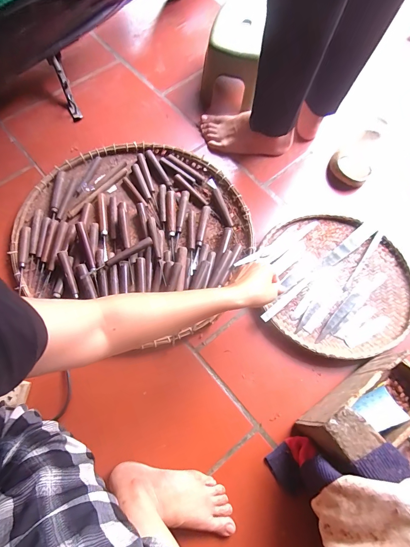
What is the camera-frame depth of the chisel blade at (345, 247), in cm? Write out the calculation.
Edges: (323, 267), (374, 223)
Physical size parallel to the image plane ≈ 15.3 cm
Size in the image = sqrt((374 - 323)^2 + (267 - 223)^2) = 67 px
Focal length ≈ 300 px
Depth = focal length * physical size / size in the image = 300 * 15.3 / 67 = 68.5 cm
